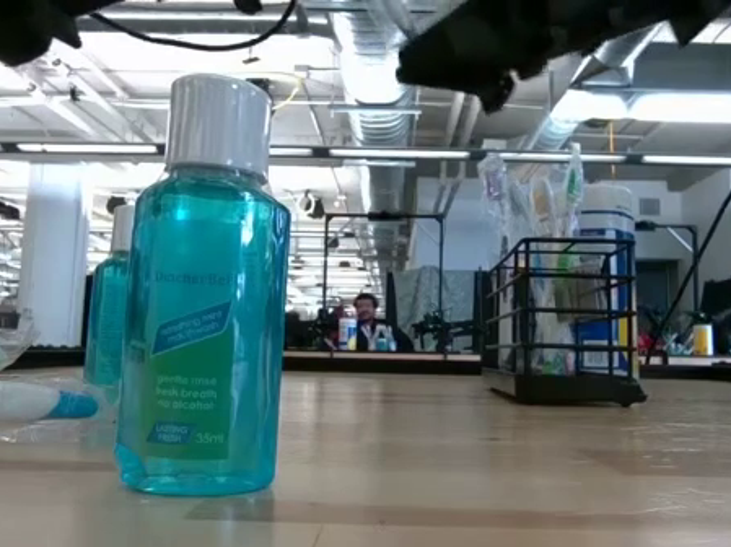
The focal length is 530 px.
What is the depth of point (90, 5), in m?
0.37
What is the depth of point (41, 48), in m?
0.39
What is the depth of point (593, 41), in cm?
36.2
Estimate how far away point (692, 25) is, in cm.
36.4
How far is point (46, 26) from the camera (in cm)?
35.9
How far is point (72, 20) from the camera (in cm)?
37.1
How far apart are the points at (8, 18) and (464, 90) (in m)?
0.32
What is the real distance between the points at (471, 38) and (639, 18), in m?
0.12
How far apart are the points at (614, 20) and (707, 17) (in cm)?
6.6
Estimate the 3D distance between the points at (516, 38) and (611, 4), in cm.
8.0
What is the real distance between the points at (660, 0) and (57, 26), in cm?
39.8
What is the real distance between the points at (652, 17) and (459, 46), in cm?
13.9
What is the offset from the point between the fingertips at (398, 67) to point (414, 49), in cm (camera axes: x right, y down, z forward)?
1.0, -0.4, -1.7
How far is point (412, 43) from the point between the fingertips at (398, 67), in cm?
2.1
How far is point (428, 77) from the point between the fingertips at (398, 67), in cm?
2.5
